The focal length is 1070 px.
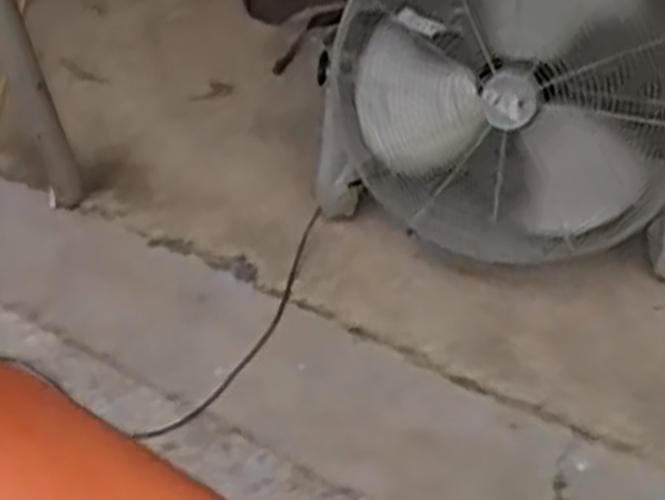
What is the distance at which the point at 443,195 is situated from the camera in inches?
65.75

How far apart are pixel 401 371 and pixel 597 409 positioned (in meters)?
0.315

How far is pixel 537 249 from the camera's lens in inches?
66.21

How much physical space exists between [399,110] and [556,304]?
0.396m

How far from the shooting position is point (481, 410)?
163.3cm

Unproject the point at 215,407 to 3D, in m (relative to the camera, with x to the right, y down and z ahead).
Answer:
(-0.179, 0.242, 1.648)

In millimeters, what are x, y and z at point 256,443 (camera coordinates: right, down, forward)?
(-116, 293, 1628)

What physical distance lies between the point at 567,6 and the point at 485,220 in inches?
13.82

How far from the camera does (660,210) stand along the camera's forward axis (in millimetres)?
1628

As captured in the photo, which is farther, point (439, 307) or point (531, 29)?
point (439, 307)

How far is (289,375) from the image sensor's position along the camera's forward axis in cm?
168.9

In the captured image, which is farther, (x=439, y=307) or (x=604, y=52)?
(x=439, y=307)

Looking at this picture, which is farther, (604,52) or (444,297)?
(444,297)

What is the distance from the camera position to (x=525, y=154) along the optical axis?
1608mm

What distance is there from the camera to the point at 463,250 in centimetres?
170.5

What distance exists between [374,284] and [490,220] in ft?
0.720

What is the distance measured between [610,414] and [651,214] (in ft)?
1.064

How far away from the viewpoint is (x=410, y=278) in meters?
1.743

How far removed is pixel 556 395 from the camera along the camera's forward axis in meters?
1.685

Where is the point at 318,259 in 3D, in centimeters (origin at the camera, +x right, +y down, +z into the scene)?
(-2.3, 1.5, 175.0)

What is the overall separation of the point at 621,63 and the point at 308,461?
0.752m
